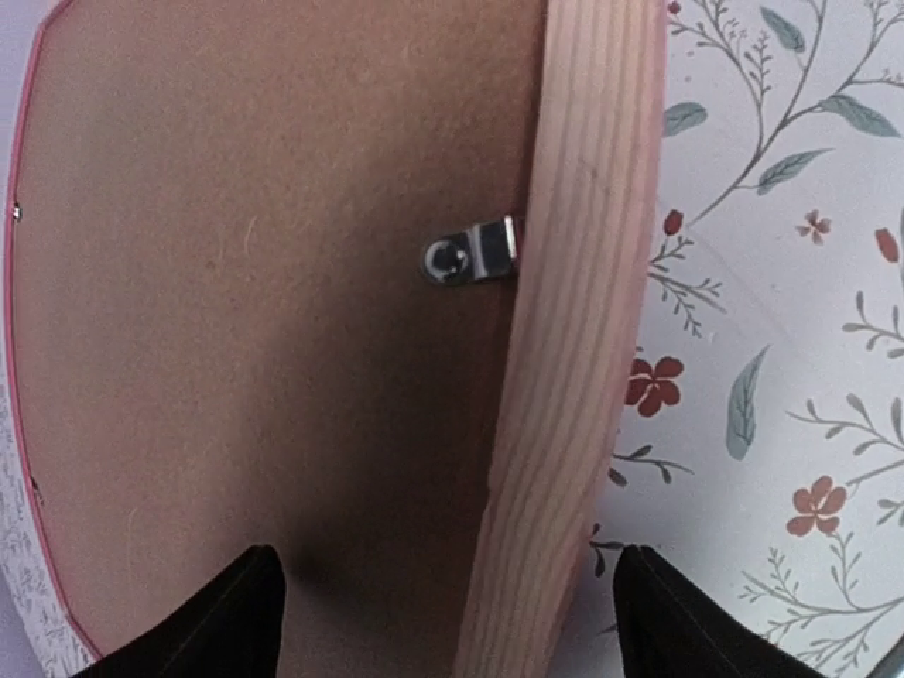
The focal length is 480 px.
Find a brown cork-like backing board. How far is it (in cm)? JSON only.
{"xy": [246, 370], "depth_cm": 13.2}
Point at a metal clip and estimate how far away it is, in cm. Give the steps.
Position in the image: (482, 253)
Endpoints: (422, 270), (517, 243)
Span in the image = √((517 − 422)² + (270 − 243)²) = 99 px
Actual span ≈ 2.3 cm
Distance = focal length × actual span ÷ span in the image = 480 × 2.3 ÷ 99 = 11.2 cm
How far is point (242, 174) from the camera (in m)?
0.130
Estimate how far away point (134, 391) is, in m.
0.154
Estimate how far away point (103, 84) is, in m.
0.158
